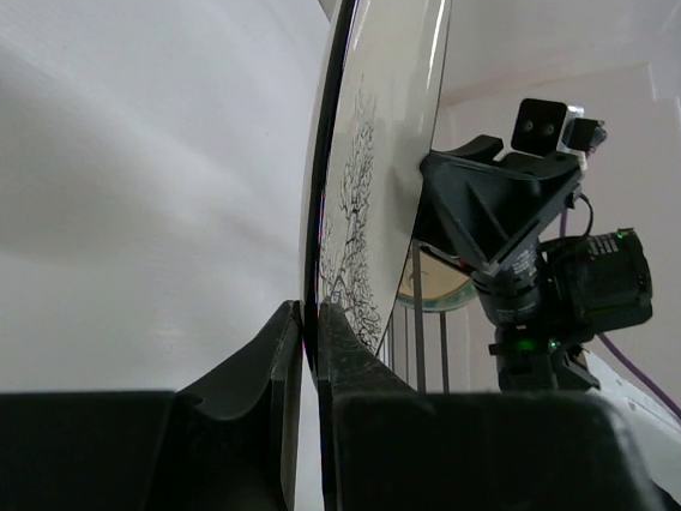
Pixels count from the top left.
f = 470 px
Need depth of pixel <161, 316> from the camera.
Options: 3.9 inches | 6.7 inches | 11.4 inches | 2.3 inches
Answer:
11.4 inches
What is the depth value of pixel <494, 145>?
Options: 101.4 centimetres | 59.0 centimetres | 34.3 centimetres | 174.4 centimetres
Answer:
34.3 centimetres
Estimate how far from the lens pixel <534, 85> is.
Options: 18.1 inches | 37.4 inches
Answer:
37.4 inches
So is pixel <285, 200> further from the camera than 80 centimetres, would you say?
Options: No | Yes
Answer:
No
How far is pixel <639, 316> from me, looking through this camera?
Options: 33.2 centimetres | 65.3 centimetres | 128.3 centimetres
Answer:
33.2 centimetres
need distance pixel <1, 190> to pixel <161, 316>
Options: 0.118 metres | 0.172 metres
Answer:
0.118 metres
